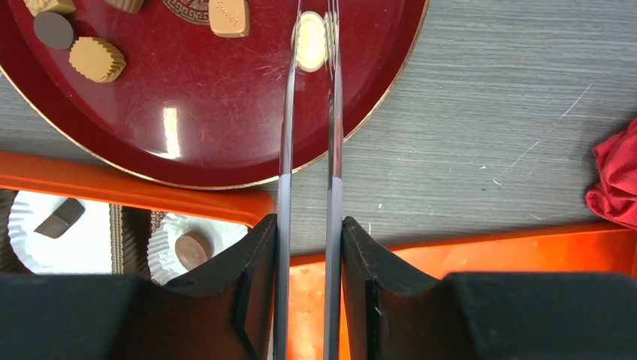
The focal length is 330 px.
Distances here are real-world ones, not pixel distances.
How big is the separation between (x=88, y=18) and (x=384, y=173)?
24.6 centimetres

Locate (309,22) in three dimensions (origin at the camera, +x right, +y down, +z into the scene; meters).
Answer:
(-0.004, -0.109, 0.217)

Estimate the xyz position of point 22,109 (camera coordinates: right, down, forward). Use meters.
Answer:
(-0.228, -0.059, 0.251)

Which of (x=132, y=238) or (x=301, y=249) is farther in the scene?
(x=301, y=249)

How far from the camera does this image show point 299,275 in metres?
0.288

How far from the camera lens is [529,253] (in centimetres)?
28.0

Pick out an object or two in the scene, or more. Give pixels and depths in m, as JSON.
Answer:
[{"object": "round red plate", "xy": [188, 127], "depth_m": 0.251}, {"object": "cream chocolate", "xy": [310, 41], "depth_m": 0.219}]

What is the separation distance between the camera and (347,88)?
0.239 metres

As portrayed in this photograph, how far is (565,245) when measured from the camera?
27.6 cm

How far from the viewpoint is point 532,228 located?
274 millimetres

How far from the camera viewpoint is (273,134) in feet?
0.823

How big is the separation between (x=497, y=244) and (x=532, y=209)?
0.040 metres

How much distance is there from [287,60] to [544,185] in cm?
22.8

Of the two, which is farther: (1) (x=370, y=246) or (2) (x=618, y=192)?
(2) (x=618, y=192)

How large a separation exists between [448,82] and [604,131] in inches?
5.11

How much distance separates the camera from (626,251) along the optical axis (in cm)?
27.5

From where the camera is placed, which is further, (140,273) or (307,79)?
(140,273)

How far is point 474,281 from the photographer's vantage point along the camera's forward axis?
3.4 centimetres
